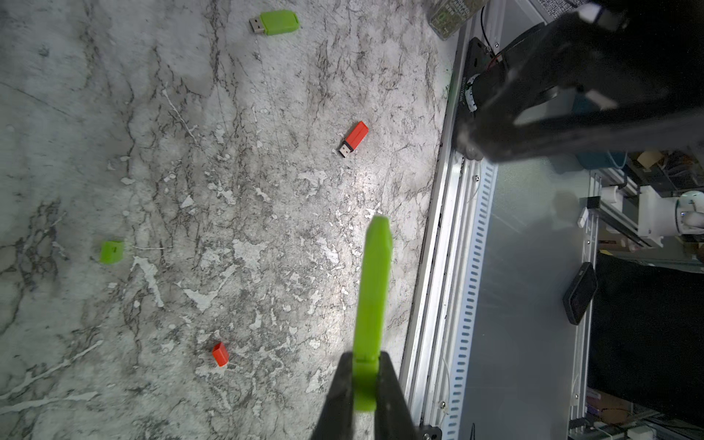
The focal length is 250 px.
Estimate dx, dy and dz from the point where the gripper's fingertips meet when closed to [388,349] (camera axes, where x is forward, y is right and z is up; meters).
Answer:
(0.241, 0.040, -0.110)

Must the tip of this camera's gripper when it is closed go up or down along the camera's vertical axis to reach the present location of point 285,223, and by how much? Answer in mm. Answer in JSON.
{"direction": "up", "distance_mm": 51}

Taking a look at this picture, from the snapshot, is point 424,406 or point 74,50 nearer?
point 74,50

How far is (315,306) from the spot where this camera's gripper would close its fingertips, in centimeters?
20.9

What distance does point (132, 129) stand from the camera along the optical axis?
220 millimetres

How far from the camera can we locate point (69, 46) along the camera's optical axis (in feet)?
0.663

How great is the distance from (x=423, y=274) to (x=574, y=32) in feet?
1.029

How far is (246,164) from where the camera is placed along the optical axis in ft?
0.861

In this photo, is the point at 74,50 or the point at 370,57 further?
the point at 370,57

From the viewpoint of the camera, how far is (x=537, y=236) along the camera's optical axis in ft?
1.688

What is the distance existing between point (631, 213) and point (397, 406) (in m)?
1.014

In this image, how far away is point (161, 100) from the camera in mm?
230

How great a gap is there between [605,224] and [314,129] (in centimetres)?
81.9

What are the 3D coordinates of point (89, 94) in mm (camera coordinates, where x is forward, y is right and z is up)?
(207, -228, 103)

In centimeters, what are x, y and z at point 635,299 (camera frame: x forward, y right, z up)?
(67.0, 75.6, -19.0)

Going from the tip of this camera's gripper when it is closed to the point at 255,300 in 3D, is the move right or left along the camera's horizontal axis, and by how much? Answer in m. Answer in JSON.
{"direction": "left", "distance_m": 0.111}

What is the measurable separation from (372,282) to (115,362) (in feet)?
0.902

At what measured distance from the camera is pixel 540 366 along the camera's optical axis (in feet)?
1.659

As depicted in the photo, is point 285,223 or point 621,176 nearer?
point 285,223

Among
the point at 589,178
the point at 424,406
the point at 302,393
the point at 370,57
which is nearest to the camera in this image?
the point at 302,393

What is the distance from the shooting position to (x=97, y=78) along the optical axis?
0.688ft

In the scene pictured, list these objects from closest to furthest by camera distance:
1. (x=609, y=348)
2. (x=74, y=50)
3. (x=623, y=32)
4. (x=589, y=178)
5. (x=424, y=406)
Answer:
(x=623, y=32)
(x=74, y=50)
(x=424, y=406)
(x=589, y=178)
(x=609, y=348)

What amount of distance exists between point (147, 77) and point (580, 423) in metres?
0.974

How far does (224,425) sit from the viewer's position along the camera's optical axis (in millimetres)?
246

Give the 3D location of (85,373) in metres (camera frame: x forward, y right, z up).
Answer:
(0.201, -0.225, -0.114)

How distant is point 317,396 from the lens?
0.290m

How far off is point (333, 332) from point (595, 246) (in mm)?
736
